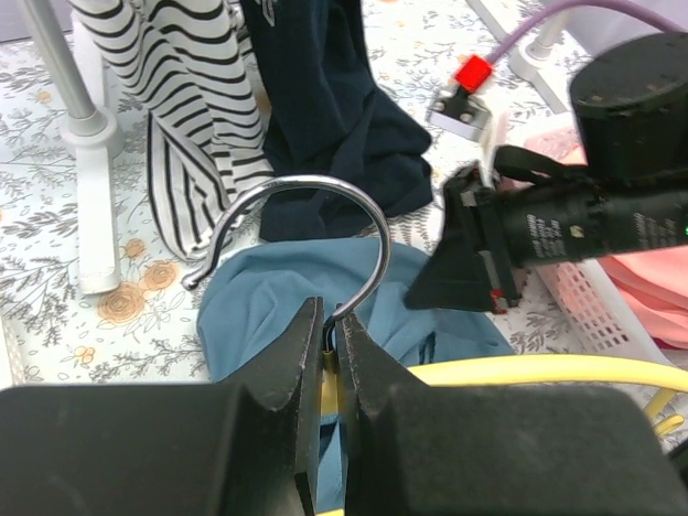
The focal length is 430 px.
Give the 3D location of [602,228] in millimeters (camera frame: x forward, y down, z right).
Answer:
(254, -17, 151)

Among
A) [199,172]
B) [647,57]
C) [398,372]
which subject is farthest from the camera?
[199,172]

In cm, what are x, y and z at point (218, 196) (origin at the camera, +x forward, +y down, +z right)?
(43.2, -6.1, -12.6)

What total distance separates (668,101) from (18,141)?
0.55 meters

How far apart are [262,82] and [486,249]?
8.36 inches

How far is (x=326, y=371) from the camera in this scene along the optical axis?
12.6 centimetres

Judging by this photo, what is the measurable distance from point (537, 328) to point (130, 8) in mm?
429

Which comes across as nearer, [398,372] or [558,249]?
[398,372]

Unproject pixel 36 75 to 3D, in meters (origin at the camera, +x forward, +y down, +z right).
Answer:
(0.483, -0.210, -0.353)

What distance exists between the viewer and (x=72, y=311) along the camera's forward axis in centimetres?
37.4

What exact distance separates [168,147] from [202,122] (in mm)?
89

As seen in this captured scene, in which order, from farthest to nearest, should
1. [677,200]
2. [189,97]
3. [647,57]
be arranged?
[189,97] → [677,200] → [647,57]

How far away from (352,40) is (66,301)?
14.55 inches

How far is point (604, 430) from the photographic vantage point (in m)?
0.03

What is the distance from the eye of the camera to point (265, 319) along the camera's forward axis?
369 mm

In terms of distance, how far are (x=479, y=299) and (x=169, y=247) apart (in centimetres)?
28.4

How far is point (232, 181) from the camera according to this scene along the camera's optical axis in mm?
414

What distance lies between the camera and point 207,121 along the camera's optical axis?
0.40 metres

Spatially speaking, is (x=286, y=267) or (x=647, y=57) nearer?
(x=647, y=57)

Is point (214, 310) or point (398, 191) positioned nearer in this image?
point (214, 310)

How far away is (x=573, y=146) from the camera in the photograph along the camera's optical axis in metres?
0.46

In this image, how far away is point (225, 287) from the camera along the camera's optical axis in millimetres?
385

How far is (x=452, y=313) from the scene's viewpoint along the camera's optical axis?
1.313 ft
